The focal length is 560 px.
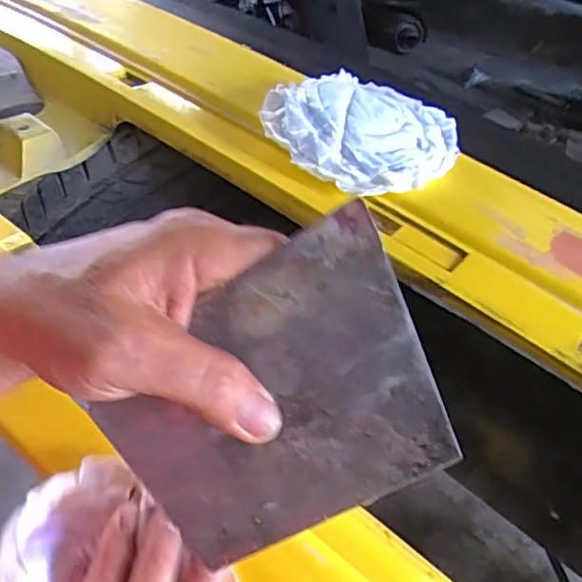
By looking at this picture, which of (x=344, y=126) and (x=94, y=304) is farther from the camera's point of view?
(x=344, y=126)

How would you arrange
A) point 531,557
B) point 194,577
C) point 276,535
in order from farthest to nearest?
point 531,557 → point 194,577 → point 276,535

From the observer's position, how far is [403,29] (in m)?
1.66

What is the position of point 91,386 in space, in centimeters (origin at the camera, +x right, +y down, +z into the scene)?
(-6.9, 3.3, 19.4)

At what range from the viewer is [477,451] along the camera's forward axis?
54.4 cm

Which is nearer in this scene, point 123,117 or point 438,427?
point 438,427

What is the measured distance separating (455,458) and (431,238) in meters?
0.33

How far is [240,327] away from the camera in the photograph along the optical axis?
0.701 ft

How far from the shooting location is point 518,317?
0.44 metres

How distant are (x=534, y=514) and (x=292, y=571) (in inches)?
14.06

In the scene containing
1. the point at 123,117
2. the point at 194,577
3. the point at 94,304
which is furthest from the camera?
the point at 123,117

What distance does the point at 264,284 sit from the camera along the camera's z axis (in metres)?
0.21

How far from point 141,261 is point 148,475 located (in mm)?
92

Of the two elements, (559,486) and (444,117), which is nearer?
(559,486)

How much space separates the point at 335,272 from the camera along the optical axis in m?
0.20

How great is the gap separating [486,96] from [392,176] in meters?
2.33

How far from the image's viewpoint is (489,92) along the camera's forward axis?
258.5cm

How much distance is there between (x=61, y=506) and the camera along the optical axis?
0.980 feet

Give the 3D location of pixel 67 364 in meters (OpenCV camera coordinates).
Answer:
(-0.077, 0.025, 0.193)

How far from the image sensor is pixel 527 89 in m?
2.55

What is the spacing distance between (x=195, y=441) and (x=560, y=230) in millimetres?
447

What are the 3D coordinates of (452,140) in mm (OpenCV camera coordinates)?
(169, -158, 590)

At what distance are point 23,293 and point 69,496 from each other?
5.88 inches
